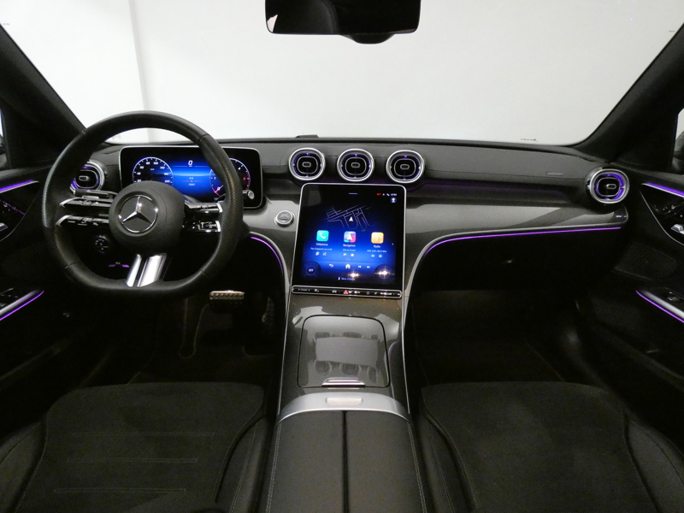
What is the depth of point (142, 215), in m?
0.695
